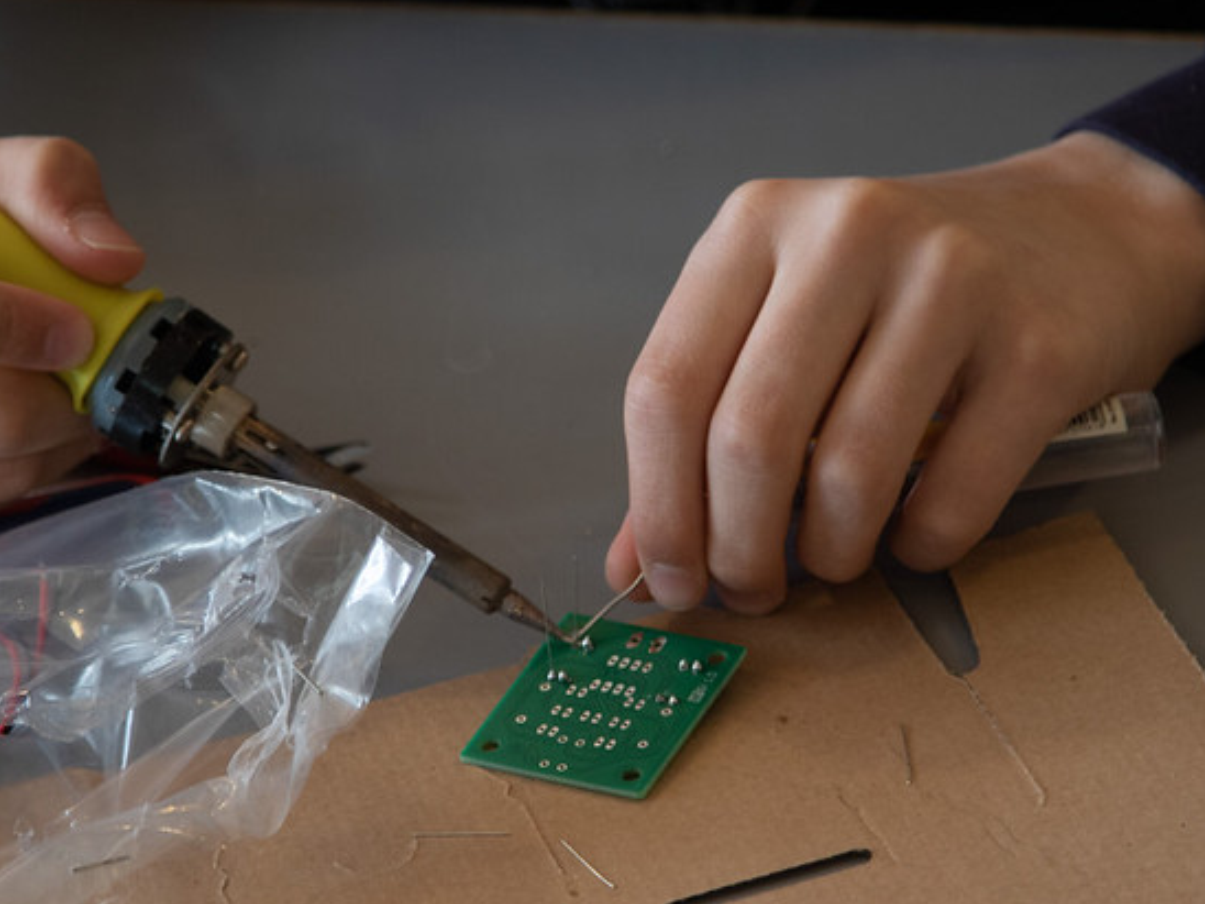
Between the green circuit board at [605, 707] and the yellow soldering iron handle at [31, 269], the distance is 141 millimetres.
The estimated depth of the yellow soldering iron handle at [31, 269] from the camera is 500 millimetres.
The Euclidean distance from the surface at [1010, 834] to the surface at [618, 309] measures 182 millimetres.
The range from the camera to the green circuit board at [605, 707] is 481 millimetres.
The surface at [1087, 823] lies at a distance from the surface at [498, 799] of about 105 millimetres.
The extra depth of the surface at [618, 309] over the surface at [1087, 823] is 136 millimetres.
